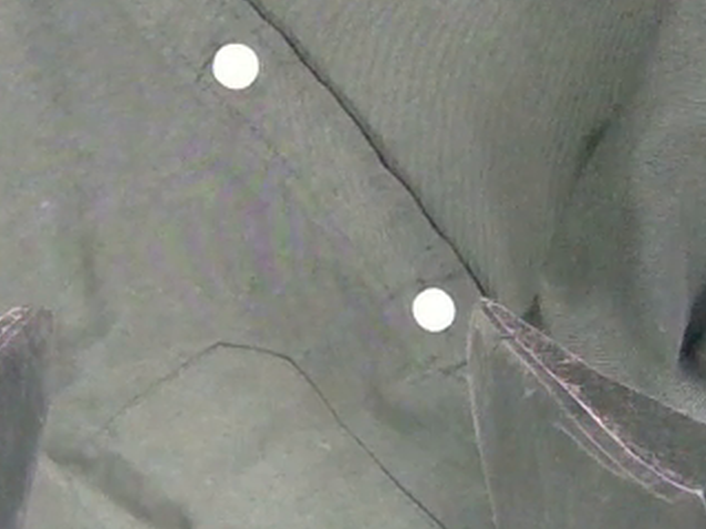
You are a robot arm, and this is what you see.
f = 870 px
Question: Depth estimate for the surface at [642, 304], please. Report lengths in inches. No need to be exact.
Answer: ~6 inches

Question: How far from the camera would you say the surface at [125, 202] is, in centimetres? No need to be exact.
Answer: ~25 centimetres

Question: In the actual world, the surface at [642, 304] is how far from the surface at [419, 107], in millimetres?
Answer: ~94 millimetres

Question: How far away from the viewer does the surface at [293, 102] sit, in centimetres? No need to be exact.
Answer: ~23 centimetres

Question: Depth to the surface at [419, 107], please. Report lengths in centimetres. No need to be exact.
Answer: ~23 centimetres

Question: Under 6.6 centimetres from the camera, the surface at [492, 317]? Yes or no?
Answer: no

